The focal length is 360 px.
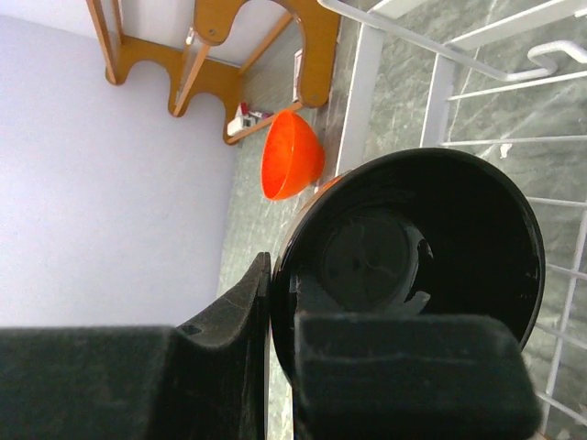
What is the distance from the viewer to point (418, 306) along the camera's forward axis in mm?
174

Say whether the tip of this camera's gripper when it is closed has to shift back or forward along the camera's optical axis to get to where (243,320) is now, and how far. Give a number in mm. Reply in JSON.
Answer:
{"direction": "back", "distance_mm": 73}

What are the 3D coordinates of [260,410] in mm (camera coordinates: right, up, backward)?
(-9, -45, -84)

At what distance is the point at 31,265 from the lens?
0.80 meters

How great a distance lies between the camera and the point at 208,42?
15.90 inches

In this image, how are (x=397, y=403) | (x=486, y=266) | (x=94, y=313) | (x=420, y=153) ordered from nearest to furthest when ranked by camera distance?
(x=397, y=403)
(x=420, y=153)
(x=486, y=266)
(x=94, y=313)

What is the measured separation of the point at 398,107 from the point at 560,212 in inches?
6.94

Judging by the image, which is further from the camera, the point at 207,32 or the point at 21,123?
the point at 21,123

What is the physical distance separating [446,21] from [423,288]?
0.23m

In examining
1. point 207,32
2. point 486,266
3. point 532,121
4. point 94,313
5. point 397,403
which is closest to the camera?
point 397,403

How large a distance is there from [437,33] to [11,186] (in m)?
0.88

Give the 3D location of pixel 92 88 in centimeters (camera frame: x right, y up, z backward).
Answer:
(-46.8, 29.0, -80.2)

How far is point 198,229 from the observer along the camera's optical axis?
0.93m

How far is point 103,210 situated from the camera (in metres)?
0.84

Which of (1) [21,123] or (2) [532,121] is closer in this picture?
(2) [532,121]

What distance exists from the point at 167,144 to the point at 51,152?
24.4 centimetres

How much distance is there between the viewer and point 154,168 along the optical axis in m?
0.87

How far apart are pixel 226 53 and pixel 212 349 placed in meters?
0.88

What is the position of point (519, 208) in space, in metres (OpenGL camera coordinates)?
(0.082, 0.003, -0.134)

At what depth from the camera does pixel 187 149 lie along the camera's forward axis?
89.2cm

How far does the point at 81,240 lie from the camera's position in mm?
829

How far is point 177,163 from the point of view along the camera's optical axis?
2.914 feet

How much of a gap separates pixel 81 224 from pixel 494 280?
2.934ft

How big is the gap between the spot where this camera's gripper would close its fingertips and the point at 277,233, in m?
0.43

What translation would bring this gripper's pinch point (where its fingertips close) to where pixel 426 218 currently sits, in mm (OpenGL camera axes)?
(60, 16, -13)

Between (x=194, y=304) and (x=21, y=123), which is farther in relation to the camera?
(x=194, y=304)

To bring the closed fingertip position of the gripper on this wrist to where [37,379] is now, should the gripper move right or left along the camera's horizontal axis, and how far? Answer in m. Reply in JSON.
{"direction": "left", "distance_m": 0.019}
